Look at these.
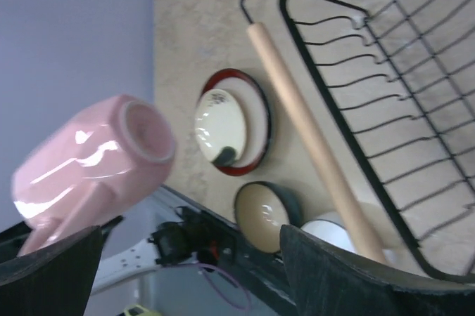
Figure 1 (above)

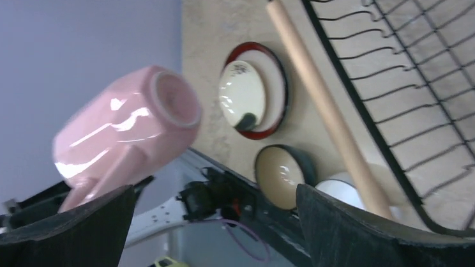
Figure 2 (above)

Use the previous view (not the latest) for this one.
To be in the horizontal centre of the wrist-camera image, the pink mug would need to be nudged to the right.
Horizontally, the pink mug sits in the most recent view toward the left.
